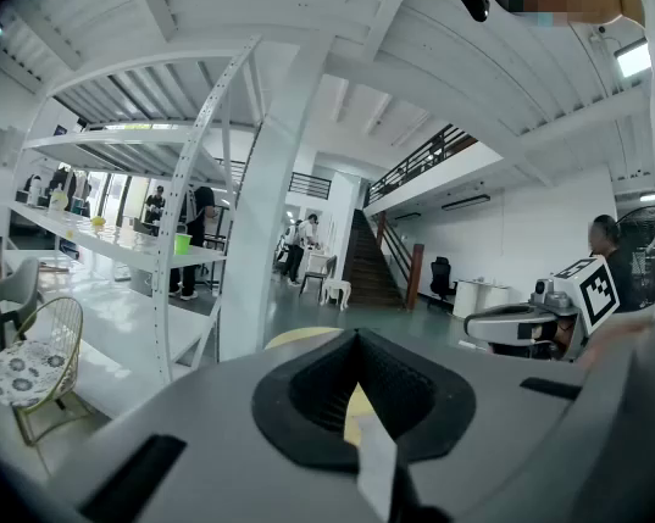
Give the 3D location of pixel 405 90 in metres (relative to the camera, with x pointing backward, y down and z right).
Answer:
(-1.152, -1.537, 0.665)

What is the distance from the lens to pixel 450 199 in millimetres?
3704

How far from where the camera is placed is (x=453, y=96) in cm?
104.9

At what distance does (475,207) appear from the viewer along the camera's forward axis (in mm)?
3240

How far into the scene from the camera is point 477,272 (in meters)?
3.12

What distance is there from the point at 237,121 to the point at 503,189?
14.429 feet

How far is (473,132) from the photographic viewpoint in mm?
1346

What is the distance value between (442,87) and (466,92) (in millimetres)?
242

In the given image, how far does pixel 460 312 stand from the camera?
310.0 cm

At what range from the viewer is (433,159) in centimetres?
347.6

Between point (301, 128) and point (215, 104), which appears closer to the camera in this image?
point (215, 104)

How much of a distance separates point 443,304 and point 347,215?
3.20 meters

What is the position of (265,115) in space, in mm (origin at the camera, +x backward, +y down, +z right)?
(-924, -892, -414)

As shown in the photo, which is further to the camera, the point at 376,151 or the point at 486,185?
the point at 376,151

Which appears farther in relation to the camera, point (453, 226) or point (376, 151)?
point (376, 151)

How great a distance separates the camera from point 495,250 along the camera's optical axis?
2719 mm

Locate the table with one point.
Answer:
(295, 335)

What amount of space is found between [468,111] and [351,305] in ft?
10.74
